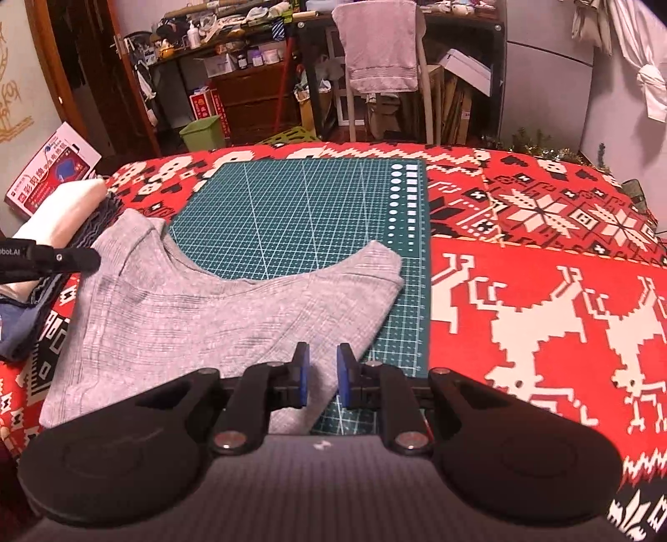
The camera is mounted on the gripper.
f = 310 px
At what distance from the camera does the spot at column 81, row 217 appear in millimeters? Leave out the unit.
341

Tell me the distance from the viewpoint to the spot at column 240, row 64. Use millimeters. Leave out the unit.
1527

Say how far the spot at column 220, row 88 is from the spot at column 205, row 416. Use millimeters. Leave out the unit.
2056

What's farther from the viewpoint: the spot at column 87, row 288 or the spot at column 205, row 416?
spot at column 87, row 288

